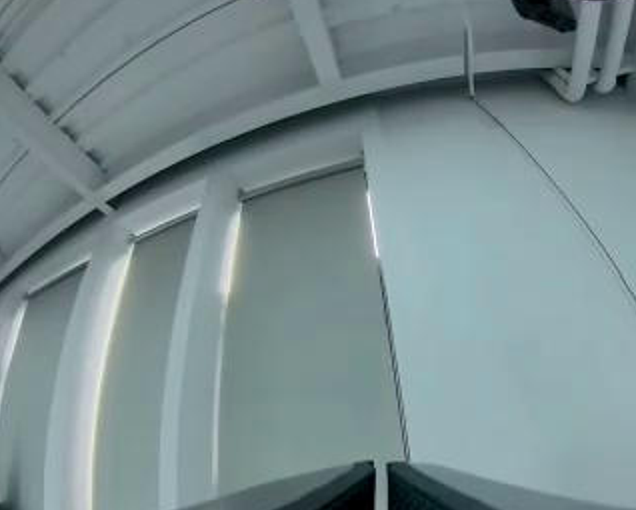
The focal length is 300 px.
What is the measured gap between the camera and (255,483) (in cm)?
94.3

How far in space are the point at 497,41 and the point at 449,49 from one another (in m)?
0.26

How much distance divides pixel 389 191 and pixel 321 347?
687 mm

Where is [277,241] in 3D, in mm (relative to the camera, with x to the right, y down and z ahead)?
(-212, -74, 1590)

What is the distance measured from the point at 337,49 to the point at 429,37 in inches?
19.35

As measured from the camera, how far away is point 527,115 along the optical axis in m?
1.22

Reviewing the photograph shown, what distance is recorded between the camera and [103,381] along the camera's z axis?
1607mm

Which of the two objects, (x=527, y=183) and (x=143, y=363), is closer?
(x=527, y=183)

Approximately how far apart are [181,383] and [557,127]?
1.96m

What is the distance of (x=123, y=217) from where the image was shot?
2.09 meters

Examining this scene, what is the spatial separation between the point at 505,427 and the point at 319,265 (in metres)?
1.00

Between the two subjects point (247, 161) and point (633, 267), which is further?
point (247, 161)

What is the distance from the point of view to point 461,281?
88.1 cm

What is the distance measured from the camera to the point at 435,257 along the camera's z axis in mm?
966

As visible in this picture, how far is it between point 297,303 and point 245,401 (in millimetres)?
469

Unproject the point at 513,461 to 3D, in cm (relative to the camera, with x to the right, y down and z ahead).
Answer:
(47.9, 51.3, 54.2)

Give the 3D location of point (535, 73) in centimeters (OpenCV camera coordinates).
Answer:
(119.5, -113.6, 139.5)

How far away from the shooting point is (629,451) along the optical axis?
411 millimetres

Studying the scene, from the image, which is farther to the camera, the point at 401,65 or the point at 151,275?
the point at 151,275

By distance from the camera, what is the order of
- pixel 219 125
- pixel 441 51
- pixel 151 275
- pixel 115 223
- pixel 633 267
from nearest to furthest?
pixel 633 267
pixel 441 51
pixel 219 125
pixel 151 275
pixel 115 223

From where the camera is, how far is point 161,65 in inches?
63.67

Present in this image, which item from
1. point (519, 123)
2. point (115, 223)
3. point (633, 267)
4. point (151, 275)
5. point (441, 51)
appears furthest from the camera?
point (115, 223)

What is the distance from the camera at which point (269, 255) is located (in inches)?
61.30
